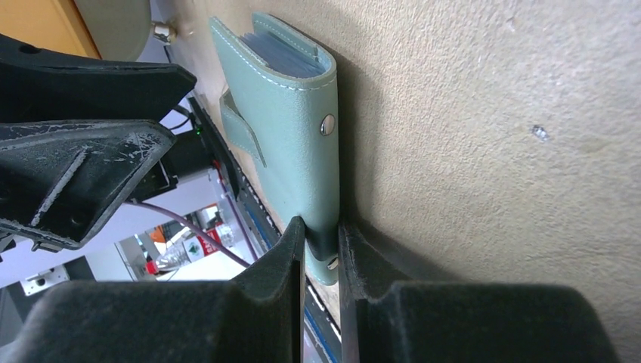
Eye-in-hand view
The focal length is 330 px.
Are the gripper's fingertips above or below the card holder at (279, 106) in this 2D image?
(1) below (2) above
1
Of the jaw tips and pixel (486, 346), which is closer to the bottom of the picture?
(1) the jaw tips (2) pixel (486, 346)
2
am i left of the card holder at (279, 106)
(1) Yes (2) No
2
